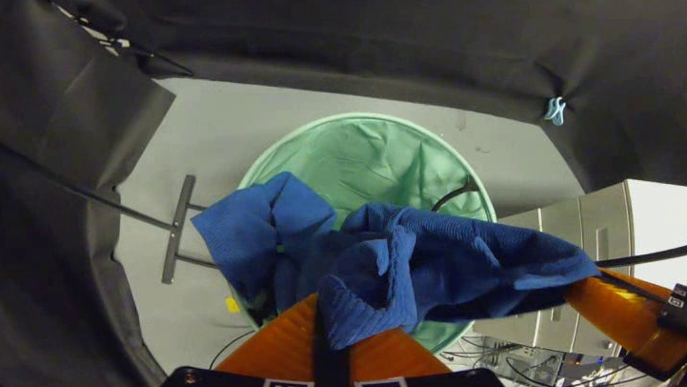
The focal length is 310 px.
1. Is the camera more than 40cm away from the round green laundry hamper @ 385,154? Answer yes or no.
Yes.
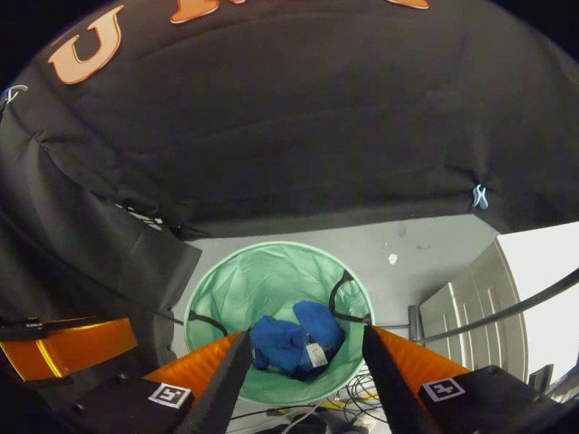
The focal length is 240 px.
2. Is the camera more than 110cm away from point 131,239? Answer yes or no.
No.
